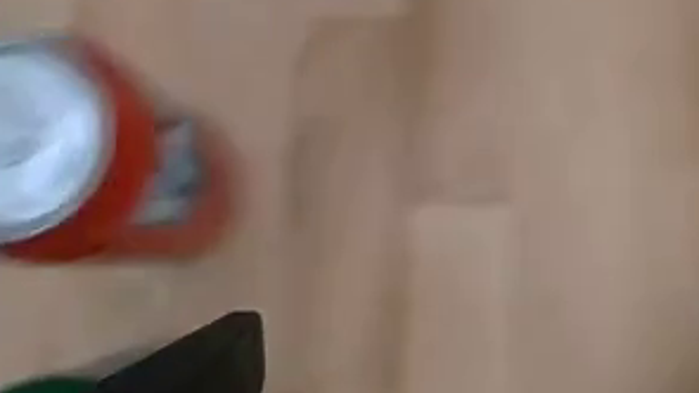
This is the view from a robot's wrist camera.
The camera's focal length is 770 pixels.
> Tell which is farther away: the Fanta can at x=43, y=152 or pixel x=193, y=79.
pixel x=193, y=79
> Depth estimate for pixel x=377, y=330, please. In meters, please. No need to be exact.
about 0.31 meters
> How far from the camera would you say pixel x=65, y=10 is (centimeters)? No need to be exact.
about 34 centimeters
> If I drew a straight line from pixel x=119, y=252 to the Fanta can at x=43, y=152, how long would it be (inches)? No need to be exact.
about 2 inches
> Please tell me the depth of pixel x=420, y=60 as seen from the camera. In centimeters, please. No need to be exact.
about 32 centimeters
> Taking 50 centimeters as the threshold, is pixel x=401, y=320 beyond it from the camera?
no
